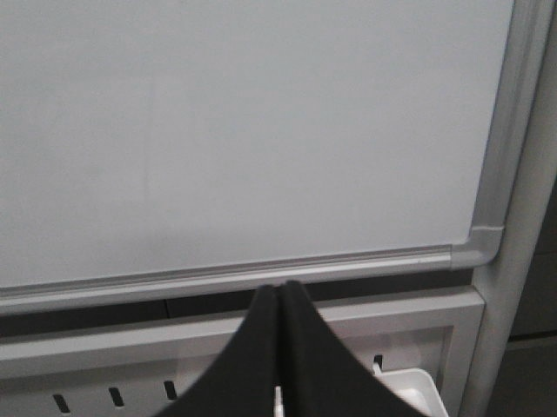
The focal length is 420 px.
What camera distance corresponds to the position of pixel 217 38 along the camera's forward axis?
0.659 ft

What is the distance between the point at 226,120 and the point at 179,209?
0.060m

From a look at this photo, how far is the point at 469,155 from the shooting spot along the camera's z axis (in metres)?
0.247

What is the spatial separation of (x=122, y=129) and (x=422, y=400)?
29.3cm

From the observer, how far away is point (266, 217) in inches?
9.92

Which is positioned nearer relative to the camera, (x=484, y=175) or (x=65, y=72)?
(x=65, y=72)

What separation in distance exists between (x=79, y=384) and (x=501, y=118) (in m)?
0.329

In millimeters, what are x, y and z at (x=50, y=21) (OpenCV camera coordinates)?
(-102, -79, 190)

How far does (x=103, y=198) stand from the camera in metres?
0.234

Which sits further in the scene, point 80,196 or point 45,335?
point 45,335

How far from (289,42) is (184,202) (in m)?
0.104

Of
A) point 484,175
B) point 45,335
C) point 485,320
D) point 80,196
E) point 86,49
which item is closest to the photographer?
point 86,49

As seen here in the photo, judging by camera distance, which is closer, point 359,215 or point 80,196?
point 80,196

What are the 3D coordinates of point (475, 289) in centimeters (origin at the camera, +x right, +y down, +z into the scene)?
(14.1, 6.6, 31.3)

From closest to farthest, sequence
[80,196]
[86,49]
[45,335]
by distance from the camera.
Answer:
[86,49]
[80,196]
[45,335]

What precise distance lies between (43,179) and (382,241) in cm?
19.8

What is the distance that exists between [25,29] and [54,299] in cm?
15.5

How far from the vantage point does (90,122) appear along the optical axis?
21.3 centimetres

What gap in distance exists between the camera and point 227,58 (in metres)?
0.205

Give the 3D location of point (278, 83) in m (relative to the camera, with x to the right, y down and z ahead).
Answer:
(-0.002, -0.058, 0.214)

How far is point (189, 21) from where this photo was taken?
19.6cm

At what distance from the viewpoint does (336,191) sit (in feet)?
0.816

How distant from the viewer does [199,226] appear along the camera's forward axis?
250mm
